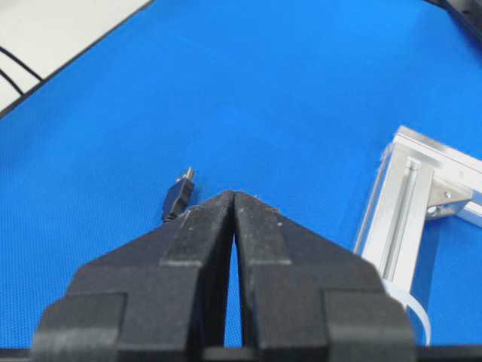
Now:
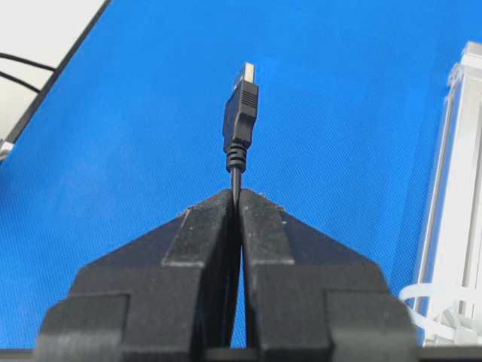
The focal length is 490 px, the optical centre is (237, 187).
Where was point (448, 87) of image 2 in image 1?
[380, 161]
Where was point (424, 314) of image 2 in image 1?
hidden
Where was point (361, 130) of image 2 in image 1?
[304, 180]
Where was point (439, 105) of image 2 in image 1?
[371, 174]
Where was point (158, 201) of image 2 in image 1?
[115, 201]
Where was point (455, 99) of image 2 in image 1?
[384, 167]
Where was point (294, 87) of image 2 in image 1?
[253, 136]
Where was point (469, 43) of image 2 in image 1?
[401, 126]
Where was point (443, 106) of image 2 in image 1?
[374, 175]
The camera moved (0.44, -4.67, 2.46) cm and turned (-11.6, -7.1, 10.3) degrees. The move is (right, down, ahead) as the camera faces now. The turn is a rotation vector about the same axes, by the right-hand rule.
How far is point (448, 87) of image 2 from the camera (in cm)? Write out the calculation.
In image 1: (380, 161)
Lens distortion: small
Corrected for the turn = (380, 161) rotated by (11.6, 7.1, -10.3) degrees = (439, 22)
Disparity in y = 22 - 87 = -65 px
Pixels from centre = 22 - 187 = -165 px
Depth = (focal length · move down - pixels from centre · move ahead) / disparity = (490 · (-4.67) - (-165) · 2.46) / (-65) = (-2288.3 - (-405.9)) / (-65) = -1882.4 / (-65) = 29.0 cm
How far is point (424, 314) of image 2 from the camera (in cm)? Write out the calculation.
In image 1: hidden, so can't triangulate
Depth ≈ 20.4 cm
